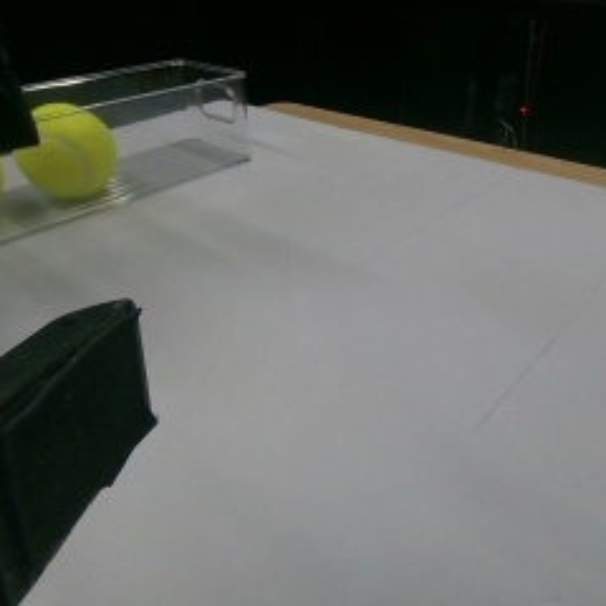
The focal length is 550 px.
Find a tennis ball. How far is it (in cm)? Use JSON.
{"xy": [69, 165], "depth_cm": 36.6}
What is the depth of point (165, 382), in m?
0.24
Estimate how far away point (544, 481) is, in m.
0.20
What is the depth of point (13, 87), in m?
0.28
